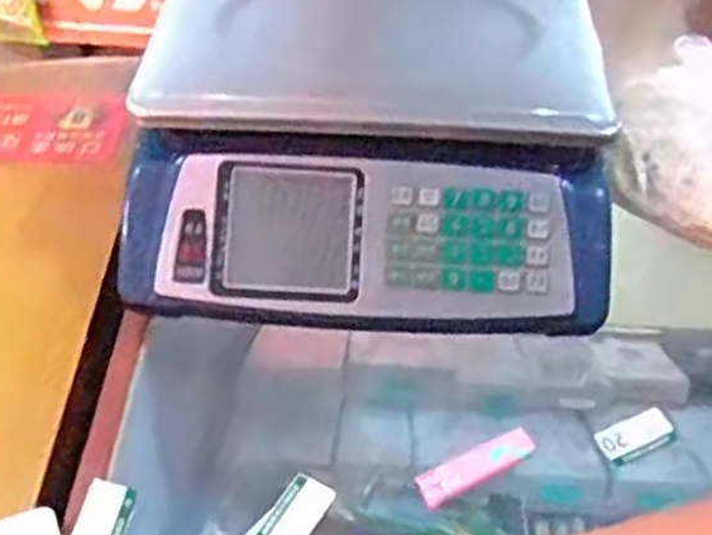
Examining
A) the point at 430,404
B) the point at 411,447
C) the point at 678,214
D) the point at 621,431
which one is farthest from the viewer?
the point at 430,404

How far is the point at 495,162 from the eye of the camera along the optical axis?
637mm

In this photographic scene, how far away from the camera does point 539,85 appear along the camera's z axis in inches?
28.63

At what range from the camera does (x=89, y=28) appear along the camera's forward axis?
217.0 centimetres

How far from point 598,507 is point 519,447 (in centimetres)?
24.1

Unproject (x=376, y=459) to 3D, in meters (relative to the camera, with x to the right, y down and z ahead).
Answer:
(0.018, 0.175, 0.791)

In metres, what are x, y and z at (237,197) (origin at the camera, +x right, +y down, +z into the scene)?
(-0.084, -0.049, 0.635)

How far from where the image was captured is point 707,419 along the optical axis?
89.0 cm

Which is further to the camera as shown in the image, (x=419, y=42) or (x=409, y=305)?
(x=419, y=42)

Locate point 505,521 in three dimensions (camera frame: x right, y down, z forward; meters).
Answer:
(0.131, 0.224, 0.756)

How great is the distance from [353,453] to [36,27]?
1.74 metres

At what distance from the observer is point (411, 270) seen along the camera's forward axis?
61.8 centimetres

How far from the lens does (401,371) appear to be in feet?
2.96

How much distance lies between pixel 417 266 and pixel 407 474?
219 millimetres

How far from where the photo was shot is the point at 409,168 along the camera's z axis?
633 millimetres

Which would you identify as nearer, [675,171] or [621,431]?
[621,431]

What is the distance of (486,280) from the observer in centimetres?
61.6

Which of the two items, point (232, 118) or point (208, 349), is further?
point (208, 349)

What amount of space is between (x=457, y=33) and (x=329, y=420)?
357mm

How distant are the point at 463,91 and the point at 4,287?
1.299 feet

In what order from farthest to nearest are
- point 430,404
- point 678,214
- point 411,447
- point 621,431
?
point 430,404 > point 411,447 > point 678,214 > point 621,431

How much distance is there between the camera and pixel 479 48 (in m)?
0.73

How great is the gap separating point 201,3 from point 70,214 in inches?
7.77
